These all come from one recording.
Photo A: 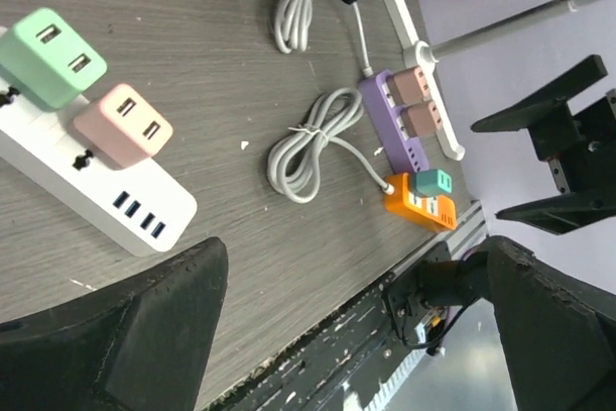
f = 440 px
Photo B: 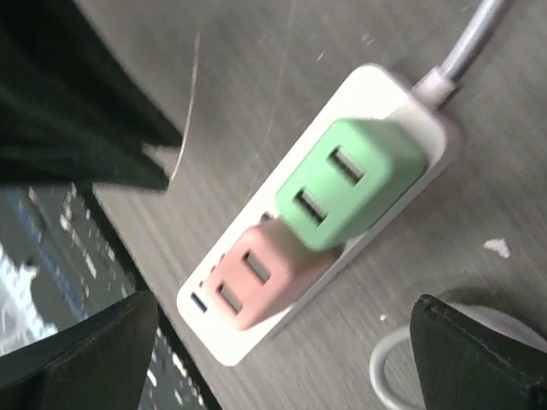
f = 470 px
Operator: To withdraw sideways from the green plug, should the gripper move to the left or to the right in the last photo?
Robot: left
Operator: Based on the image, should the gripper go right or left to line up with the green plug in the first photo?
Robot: left
